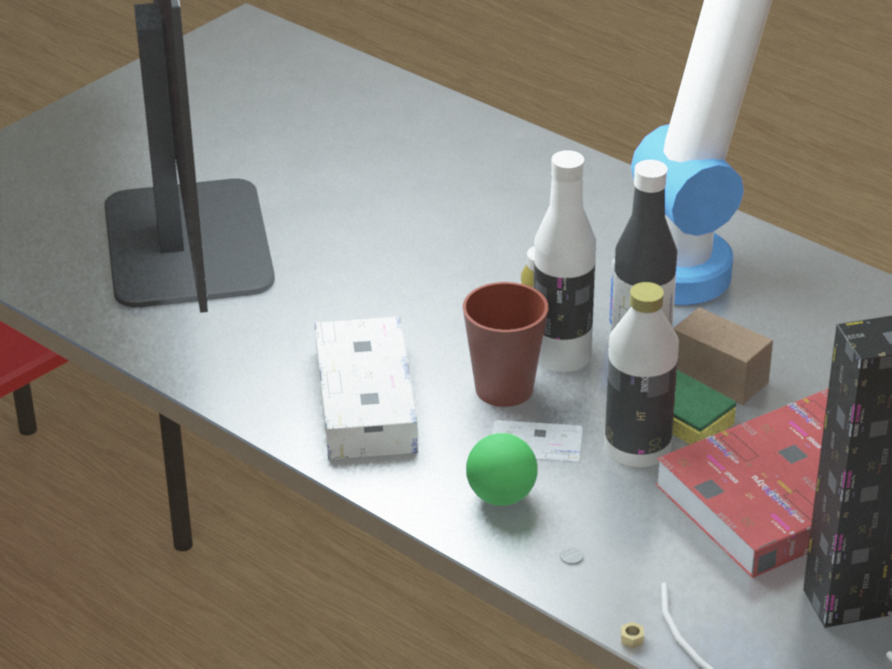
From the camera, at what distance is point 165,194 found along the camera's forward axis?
88.42 inches

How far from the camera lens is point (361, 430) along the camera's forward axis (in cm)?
200.8

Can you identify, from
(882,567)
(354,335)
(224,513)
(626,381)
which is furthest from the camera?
(224,513)

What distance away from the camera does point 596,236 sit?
7.632 feet

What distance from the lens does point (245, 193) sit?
2383 millimetres

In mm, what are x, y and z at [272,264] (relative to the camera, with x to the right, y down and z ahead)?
(-185, -75, 2274)

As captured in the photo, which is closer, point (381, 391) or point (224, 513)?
point (381, 391)

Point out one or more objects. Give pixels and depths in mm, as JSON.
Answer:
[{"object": "coin", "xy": [571, 555], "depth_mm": 1912}, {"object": "cup", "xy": [505, 340], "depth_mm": 2026}]

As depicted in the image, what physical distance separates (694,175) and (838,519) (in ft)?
1.60

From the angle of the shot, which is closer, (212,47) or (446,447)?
(446,447)

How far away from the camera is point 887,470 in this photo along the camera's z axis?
174.4cm

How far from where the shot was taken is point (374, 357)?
2.09m

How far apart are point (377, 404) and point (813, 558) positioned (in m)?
0.45

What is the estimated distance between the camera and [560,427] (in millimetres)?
2060

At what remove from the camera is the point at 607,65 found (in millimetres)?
4240

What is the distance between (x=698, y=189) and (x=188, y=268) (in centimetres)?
54.6

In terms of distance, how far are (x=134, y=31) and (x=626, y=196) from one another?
86.55 inches

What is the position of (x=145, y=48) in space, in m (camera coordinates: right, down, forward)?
(-0.302, -0.287, 2.141)
